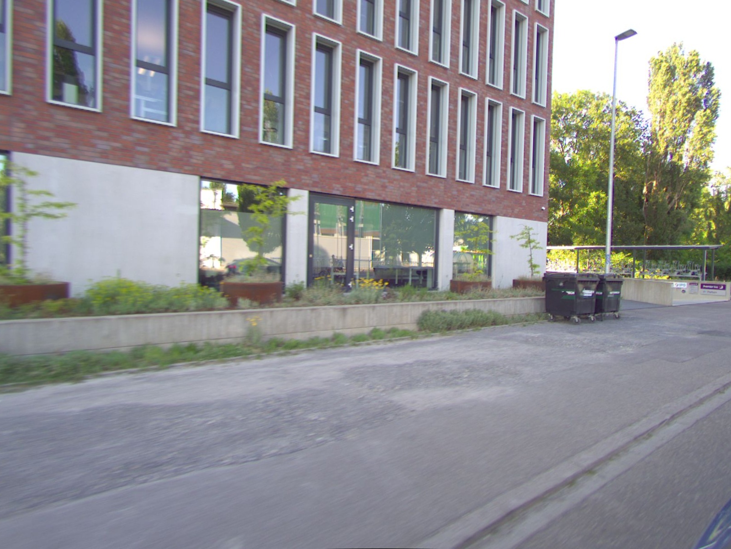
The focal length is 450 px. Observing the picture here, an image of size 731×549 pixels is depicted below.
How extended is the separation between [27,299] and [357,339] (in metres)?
5.09

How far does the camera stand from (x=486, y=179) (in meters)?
15.9

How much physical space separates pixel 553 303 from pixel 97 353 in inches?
411

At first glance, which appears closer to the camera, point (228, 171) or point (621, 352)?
point (621, 352)

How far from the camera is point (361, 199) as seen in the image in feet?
41.9

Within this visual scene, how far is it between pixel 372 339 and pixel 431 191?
23.1 ft

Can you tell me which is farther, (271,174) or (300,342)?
(271,174)

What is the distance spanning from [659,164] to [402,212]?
36112 mm

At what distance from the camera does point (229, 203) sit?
1570 centimetres

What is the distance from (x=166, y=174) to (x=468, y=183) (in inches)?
370

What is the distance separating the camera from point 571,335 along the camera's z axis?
31.3 ft

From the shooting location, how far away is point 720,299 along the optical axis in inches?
881

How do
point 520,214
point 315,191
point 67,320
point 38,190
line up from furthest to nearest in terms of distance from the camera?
point 520,214, point 315,191, point 38,190, point 67,320

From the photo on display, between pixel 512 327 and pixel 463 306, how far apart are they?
123 cm

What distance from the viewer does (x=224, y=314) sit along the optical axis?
24.8 ft

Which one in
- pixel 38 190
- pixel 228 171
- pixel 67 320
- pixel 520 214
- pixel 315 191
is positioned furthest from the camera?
pixel 520 214

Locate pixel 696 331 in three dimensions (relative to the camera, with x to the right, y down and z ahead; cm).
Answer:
(812, 133, 1082)

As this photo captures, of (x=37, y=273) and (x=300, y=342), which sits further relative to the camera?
(x=37, y=273)

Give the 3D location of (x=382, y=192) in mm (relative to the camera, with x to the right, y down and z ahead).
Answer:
(499, -2258, 13016)

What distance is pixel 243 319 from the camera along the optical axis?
7.76 meters

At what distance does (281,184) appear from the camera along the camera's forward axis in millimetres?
11268

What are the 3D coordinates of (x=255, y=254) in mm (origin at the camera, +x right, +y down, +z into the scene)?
(-2174, -378, 9068)

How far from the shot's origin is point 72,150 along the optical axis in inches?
347
